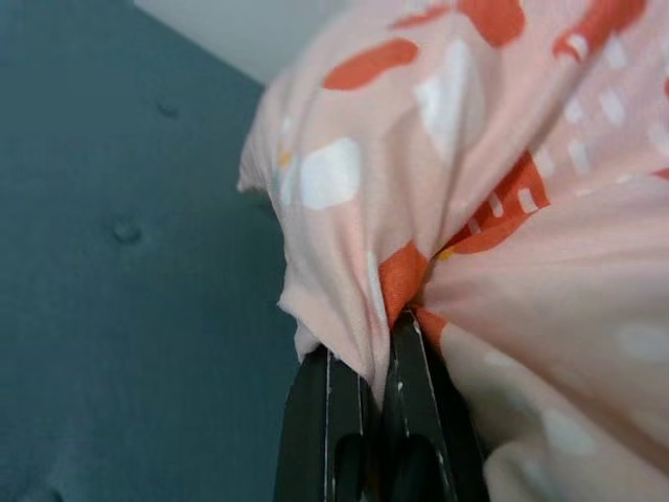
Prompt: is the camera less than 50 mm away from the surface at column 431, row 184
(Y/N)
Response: N

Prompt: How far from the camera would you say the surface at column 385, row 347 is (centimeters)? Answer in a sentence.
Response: From the viewpoint of this photo, the surface at column 385, row 347 is 7.6 cm away.

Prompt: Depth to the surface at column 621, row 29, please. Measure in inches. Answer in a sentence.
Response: From the viewpoint of this photo, the surface at column 621, row 29 is 4.4 in away.

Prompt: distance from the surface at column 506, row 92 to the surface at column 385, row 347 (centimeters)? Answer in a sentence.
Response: Between the surface at column 506, row 92 and the surface at column 385, row 347, the distance is 7.4 cm.

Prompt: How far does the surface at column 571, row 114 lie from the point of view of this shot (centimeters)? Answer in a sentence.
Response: From the viewpoint of this photo, the surface at column 571, row 114 is 11.2 cm away.

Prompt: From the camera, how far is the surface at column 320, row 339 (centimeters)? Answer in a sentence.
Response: From where the picture was taken, the surface at column 320, row 339 is about 7.9 cm away.

